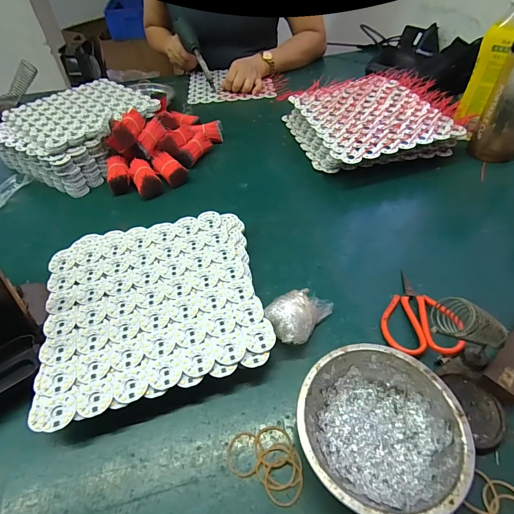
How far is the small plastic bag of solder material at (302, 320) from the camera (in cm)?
35.3
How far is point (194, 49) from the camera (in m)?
0.776
